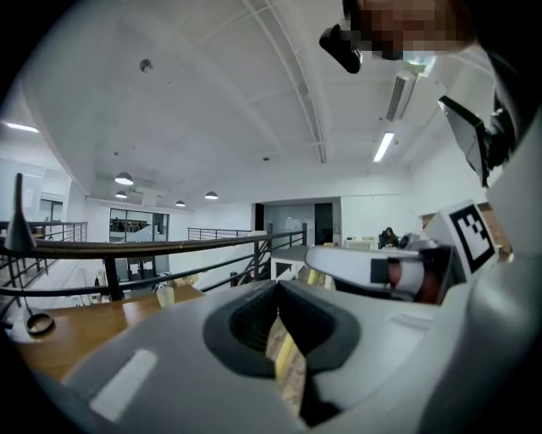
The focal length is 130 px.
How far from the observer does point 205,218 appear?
6.178 meters

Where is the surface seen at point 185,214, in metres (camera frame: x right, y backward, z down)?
(-4.922, -6.396, -0.077)

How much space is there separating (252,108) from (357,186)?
362.7 cm

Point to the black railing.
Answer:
(152, 247)

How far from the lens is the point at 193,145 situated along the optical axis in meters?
3.104

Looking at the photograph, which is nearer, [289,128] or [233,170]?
[289,128]

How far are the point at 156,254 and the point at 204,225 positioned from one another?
635.2 centimetres

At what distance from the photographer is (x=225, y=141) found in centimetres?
317.2

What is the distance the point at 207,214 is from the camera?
20.057ft

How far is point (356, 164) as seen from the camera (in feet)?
11.717

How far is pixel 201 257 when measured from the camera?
6.162m

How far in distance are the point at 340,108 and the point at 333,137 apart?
0.975 metres

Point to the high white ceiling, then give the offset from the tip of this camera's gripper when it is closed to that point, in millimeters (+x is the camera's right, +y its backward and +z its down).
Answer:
[212,102], offset (-1203, -1761, -2278)

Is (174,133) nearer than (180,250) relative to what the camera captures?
No

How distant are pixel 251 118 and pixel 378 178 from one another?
401.6cm

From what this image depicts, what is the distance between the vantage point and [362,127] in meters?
2.287

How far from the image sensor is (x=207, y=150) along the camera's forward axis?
3.440m

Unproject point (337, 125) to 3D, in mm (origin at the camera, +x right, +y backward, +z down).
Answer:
(1499, -2427, -2110)

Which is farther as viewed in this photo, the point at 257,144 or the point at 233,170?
the point at 233,170
